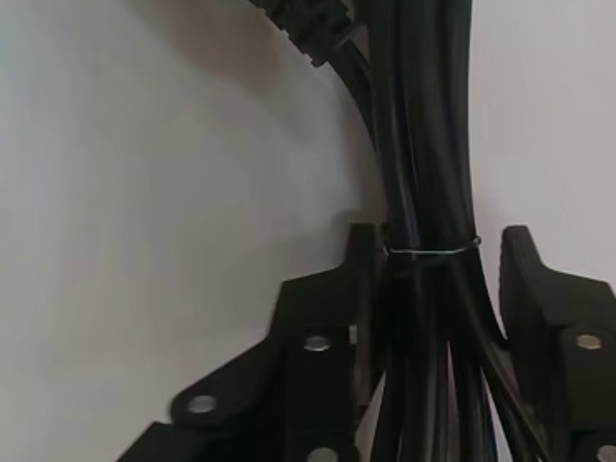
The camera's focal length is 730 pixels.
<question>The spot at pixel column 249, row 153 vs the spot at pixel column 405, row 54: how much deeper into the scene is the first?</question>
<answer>32 millimetres</answer>
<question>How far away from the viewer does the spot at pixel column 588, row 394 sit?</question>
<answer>91 millimetres</answer>
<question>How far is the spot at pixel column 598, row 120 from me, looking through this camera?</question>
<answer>186 millimetres</answer>
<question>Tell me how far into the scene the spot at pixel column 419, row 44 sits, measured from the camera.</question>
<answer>125 millimetres</answer>
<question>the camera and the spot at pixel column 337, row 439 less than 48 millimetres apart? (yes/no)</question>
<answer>No</answer>
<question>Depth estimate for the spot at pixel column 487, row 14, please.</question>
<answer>173 millimetres</answer>
